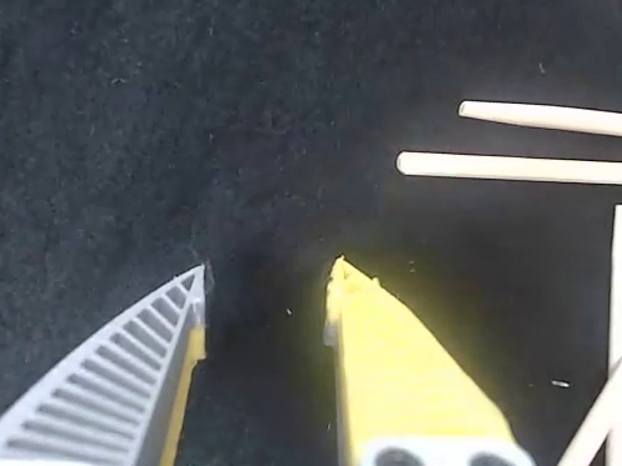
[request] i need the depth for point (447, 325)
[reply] 15.2 centimeters
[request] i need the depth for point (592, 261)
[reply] 15.7 centimeters
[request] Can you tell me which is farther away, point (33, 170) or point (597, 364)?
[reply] Point (597, 364)
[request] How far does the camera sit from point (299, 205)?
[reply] 14.6 centimeters
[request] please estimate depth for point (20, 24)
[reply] 13.5 centimeters
